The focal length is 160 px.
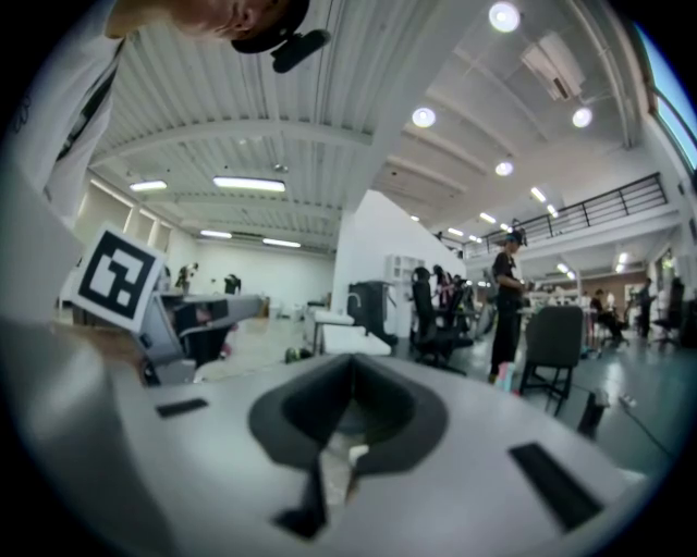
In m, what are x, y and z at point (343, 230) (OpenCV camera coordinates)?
(-0.185, -0.817, 2.997)

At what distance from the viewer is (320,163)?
209.2 centimetres

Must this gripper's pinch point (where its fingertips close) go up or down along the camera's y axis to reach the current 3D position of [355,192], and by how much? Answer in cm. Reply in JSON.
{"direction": "up", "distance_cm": 132.3}

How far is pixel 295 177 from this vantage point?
94.86 inches

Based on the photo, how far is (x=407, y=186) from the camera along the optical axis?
23.465ft

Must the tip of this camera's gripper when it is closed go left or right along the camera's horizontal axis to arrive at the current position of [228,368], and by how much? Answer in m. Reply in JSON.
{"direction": "left", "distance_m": 1.592}

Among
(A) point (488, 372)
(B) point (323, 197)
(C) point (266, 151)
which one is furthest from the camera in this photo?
(B) point (323, 197)

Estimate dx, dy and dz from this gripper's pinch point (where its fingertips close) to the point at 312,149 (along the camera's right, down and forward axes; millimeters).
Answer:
(-541, -1696, 1715)

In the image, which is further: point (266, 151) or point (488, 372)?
point (266, 151)

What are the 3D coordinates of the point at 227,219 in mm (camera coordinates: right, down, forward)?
(-3805, -1640, 4065)

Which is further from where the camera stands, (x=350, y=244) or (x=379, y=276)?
(x=379, y=276)

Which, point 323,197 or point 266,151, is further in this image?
point 323,197

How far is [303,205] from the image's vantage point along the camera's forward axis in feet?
10.80

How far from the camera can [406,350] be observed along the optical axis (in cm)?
247.6

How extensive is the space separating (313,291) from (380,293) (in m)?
4.32

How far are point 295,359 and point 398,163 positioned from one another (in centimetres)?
718.7

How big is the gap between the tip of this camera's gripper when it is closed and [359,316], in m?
2.30

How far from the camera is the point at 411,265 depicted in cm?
403.3

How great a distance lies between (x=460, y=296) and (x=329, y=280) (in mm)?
5105

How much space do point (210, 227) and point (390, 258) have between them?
19.544 feet

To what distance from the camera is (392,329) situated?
2.51 meters

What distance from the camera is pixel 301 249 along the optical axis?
6.19m

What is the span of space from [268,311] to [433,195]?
30.494 feet

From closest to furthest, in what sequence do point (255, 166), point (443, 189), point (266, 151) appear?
1. point (266, 151)
2. point (255, 166)
3. point (443, 189)

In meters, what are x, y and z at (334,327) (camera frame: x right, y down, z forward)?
(-0.178, 0.523, 1.513)

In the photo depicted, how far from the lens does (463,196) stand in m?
6.70

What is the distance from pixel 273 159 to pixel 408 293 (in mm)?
3916
